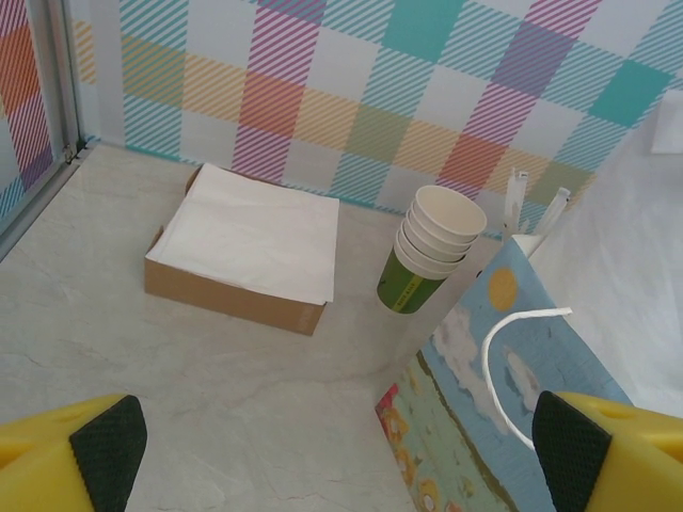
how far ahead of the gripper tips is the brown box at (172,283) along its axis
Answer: 339 millimetres
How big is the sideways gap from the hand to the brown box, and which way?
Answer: left: 182 millimetres
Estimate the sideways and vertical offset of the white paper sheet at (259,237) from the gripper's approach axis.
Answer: left: 93 millimetres / down: 133 millimetres
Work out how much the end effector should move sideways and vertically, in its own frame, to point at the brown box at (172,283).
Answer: left: 182 millimetres / down: 158 millimetres
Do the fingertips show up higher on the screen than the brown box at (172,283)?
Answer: no
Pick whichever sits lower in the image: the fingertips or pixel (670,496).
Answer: pixel (670,496)
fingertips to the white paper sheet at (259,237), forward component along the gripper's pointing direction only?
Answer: 409 millimetres
